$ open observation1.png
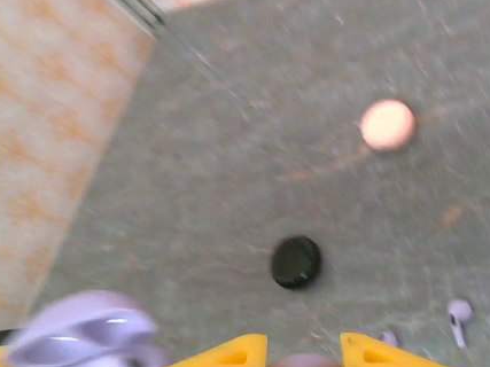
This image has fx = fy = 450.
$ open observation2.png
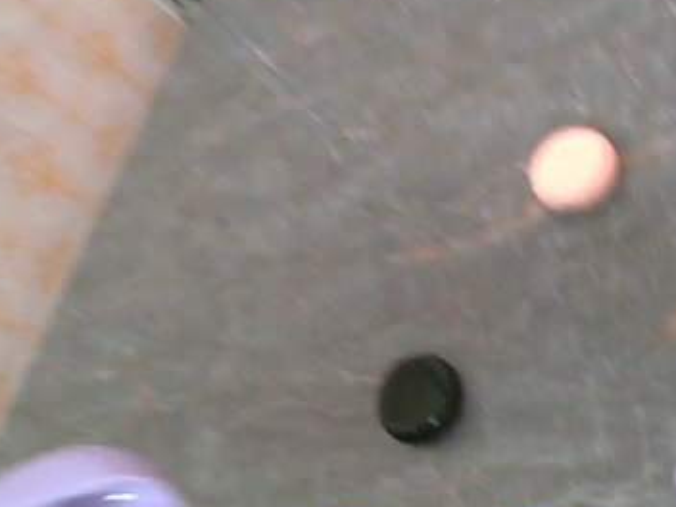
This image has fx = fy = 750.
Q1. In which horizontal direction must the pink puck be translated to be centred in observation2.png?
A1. left

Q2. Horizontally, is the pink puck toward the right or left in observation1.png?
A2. right

